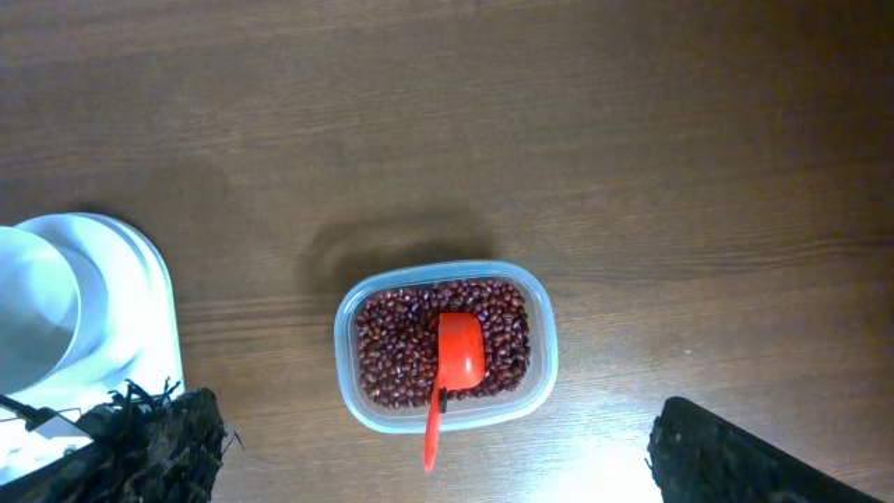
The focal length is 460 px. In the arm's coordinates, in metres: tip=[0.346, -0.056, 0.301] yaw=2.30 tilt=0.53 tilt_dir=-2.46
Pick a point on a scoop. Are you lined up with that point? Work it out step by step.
Scoop: at (461, 340)
Where the gripper would land: (434, 329)
Gap right in the image ≈ 0.020 m
Gap up in the image ≈ -0.006 m
Image right, in the arm's axes = (cos(yaw), sin(yaw)) = (cos(2.30), sin(2.30)) = (-0.666, 0.746)
Image up, in the arm's axes = (-sin(yaw), cos(yaw)) = (-0.746, -0.666)
Move = gap right × image right + gap up × image up = 0.020 × (-0.666, 0.746) + (-0.006) × (-0.746, -0.666) = (-0.009, 0.019) m
Target = tip + move = (0.346, -0.056) + (-0.009, 0.019) = (0.337, -0.037) m
Length of the move = √((-0.009)² + 0.019²) = 0.021 m
Lined up (within 0.02 m)? 0.021 ≥ 0.02, so no
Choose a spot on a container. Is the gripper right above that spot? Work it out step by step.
Container: at (472, 412)
Where the gripper would land: (434, 329)
Gap right in the image ≈ 0.029 m
Gap up in the image ≈ -0.059 m
Image right, in the arm's axes = (cos(yaw), sin(yaw)) = (cos(2.30), sin(2.30)) = (-0.666, 0.746)
Image up, in the arm's axes = (-sin(yaw), cos(yaw)) = (-0.746, -0.666)
Move = gap right × image right + gap up × image up = 0.029 × (-0.666, 0.746) + (-0.059) × (-0.746, -0.666) = (0.025, 0.061) m
Target = tip + move = (0.346, -0.056) + (0.025, 0.061) = (0.371, 0.005) m
Length of the move = √(0.025² + 0.061²) = 0.066 m
Lined up (within 0.02 m)? 0.066 ≥ 0.02, so no
